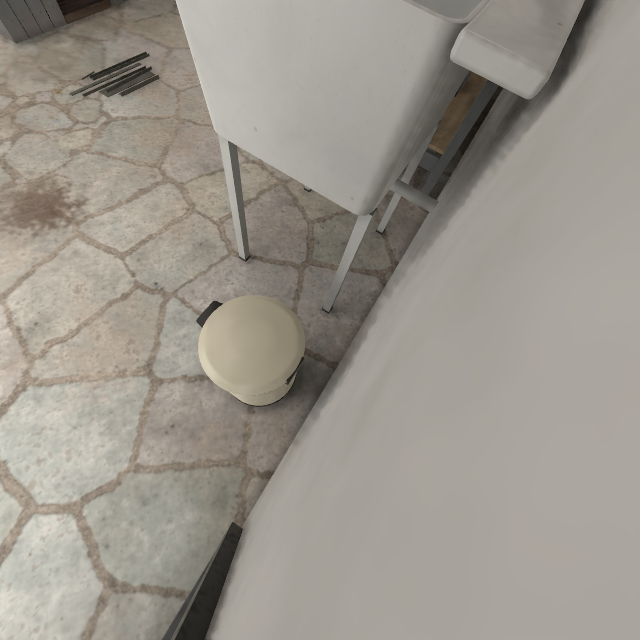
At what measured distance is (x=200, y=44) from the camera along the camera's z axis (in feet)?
1.607

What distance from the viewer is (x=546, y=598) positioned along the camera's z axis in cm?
5.5

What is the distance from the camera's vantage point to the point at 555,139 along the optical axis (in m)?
0.215

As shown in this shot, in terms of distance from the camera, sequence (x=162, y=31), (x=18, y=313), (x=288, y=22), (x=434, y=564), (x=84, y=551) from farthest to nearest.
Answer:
1. (x=162, y=31)
2. (x=18, y=313)
3. (x=84, y=551)
4. (x=288, y=22)
5. (x=434, y=564)

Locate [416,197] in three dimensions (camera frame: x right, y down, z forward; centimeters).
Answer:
(27.8, -35.2, 77.8)

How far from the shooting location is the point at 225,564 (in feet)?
1.705

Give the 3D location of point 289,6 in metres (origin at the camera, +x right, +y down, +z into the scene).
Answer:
(-0.042, -0.432, 0.372)

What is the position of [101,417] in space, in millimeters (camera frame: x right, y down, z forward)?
(-689, 308, 853)

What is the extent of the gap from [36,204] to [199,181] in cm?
63.4

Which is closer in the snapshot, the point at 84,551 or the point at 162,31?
the point at 84,551

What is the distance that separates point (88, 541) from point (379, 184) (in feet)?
3.846

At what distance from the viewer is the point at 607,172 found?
122mm

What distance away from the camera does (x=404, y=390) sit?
0.200m

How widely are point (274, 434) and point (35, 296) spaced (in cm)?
97.9

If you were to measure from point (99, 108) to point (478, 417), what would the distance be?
6.565ft

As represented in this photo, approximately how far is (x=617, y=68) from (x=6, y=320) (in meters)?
1.473

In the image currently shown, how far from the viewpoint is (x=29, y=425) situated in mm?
819

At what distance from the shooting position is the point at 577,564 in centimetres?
5.3

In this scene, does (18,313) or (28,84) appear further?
(28,84)

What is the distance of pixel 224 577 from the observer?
48.1 cm

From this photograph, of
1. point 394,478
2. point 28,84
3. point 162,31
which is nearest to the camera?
point 394,478

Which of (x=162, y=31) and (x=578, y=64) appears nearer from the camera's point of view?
(x=578, y=64)

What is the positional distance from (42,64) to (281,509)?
7.629 feet
